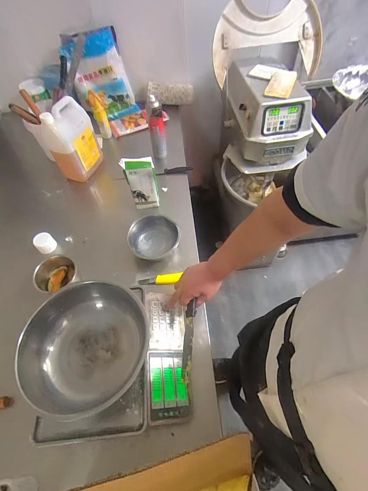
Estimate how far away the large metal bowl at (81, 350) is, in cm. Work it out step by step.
Endpoints: (83, 281), (83, 417)
Physical span ~ 31.1 cm
Apparent span = 417 - 281 = 136 px
Focal length ~ 250 px
Depth = focal length * physical span / apparent span = 250 * 31.1 / 136 = 57.2 cm
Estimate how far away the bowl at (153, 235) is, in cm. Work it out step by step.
Endpoints: (127, 237), (180, 237)
Physical span ~ 18.5 cm
Apparent span = 180 - 127 = 53 px
Depth = focal length * physical span / apparent span = 250 * 18.5 / 53 = 87.3 cm
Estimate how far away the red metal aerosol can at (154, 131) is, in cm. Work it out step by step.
Endpoints: (151, 94), (162, 159)
Physical span ~ 28.8 cm
Apparent span = sqrt((162 - 151)**2 + (159 - 94)**2) = 66 px
Depth = focal length * physical span / apparent span = 250 * 28.8 / 66 = 109.1 cm
